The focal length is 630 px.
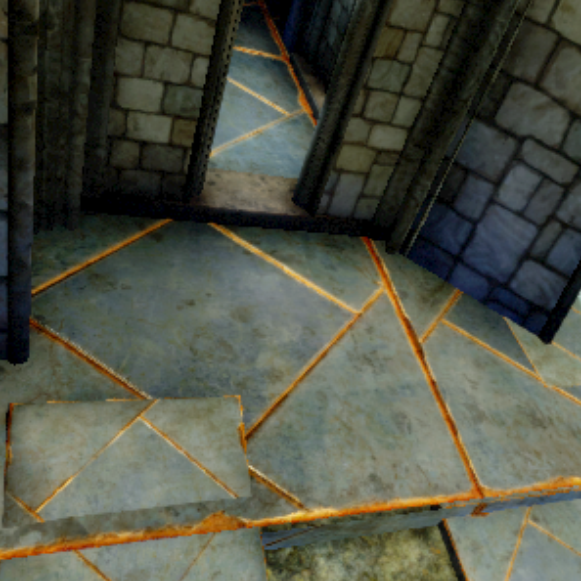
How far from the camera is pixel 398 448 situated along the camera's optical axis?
3568mm

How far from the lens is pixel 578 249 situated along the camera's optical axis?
4175 mm

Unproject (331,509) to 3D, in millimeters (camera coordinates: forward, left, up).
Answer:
(3198, -228, -1107)

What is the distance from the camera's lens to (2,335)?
130 inches

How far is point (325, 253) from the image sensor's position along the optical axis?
4.73m

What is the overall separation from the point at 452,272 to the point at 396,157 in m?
1.01

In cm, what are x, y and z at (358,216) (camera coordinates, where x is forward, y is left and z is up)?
(489, -57, 59)

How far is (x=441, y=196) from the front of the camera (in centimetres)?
456

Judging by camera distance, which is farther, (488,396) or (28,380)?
(488,396)

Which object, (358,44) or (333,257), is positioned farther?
(333,257)

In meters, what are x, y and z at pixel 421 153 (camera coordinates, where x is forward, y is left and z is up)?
(4.51, -0.99, 1.02)

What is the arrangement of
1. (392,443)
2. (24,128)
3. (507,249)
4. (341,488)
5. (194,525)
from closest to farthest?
(24,128)
(194,525)
(341,488)
(392,443)
(507,249)

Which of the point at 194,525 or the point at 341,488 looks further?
the point at 341,488

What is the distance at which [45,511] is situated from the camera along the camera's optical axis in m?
2.88

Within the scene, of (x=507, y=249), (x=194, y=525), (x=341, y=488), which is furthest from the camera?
(x=507, y=249)

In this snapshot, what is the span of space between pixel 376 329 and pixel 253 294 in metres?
0.87

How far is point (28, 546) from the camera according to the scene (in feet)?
9.08

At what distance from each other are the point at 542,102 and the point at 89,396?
321 cm

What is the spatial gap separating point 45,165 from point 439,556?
314 centimetres

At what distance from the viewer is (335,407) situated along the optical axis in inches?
145

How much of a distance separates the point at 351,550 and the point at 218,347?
1360mm

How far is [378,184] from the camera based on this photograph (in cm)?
471

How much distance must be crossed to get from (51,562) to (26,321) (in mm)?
1126
